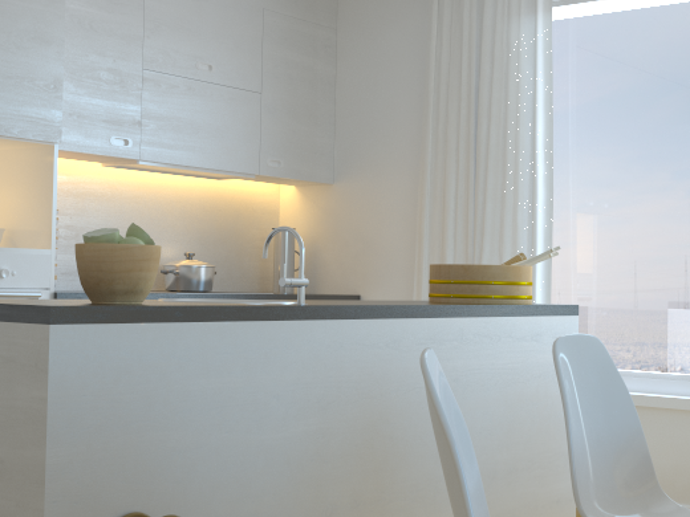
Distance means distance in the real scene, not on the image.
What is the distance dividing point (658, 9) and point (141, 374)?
359 cm

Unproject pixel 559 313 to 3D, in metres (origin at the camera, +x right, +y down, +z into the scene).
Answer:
(0.77, 0.20, 4.23)

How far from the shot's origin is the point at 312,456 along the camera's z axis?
10.3 feet

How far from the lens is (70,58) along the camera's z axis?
4993 millimetres

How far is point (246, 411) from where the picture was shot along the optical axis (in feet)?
9.64

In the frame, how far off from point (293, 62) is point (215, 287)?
1255 mm

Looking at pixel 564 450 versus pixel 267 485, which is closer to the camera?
pixel 267 485

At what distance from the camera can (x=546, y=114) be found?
558 centimetres

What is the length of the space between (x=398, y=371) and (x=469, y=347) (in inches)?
15.3

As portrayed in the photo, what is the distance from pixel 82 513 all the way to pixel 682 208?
3.53 meters

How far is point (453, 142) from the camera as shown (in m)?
5.84

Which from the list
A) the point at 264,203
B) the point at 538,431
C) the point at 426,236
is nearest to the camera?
the point at 538,431

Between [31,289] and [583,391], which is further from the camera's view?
[31,289]

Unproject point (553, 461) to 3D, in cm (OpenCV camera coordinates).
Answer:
(74, 72, 420)

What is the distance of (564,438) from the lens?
426cm

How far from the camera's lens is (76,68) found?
5015 millimetres

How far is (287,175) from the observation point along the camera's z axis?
6.10 metres

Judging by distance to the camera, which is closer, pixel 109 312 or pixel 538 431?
pixel 109 312

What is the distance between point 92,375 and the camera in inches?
100

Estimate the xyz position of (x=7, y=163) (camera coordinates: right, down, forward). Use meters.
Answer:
(-1.42, -0.40, 4.90)

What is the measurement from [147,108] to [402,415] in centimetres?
244

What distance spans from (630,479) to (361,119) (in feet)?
12.2

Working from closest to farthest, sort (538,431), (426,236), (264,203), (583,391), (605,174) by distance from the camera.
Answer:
(583,391), (538,431), (605,174), (426,236), (264,203)
